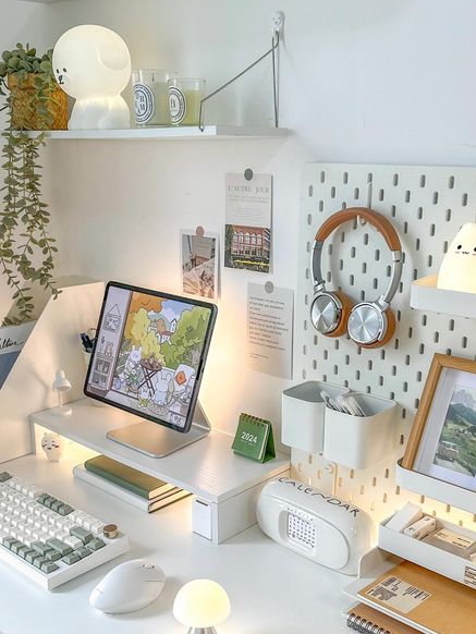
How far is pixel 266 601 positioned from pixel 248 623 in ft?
0.21

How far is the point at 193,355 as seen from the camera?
5.11ft

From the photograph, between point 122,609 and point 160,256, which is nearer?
point 122,609

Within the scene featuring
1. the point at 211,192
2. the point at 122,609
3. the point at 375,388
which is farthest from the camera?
the point at 211,192

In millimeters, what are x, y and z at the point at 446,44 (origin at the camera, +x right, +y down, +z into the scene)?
(310, -403, 1189)

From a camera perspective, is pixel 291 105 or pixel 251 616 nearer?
pixel 251 616

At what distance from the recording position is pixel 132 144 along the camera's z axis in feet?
5.73

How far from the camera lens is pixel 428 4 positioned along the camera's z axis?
1200 millimetres

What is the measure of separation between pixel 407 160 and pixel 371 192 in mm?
74

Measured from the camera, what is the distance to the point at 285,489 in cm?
137

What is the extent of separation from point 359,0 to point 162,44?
487 millimetres

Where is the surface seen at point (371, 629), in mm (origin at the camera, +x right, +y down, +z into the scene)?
(197, 458, 1100)

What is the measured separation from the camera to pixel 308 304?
1.43m

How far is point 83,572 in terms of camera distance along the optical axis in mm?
1258

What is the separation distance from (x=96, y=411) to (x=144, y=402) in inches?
7.7

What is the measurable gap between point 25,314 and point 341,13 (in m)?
0.94

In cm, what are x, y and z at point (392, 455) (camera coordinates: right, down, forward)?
(27, 24, 134)

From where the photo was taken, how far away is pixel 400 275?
126 centimetres

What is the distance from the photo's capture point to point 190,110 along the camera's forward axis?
146 centimetres

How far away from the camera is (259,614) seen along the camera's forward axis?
115cm

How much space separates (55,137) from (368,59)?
0.66 metres

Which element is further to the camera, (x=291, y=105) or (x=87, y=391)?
(x=87, y=391)

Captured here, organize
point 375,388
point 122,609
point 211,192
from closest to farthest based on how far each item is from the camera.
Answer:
1. point 122,609
2. point 375,388
3. point 211,192
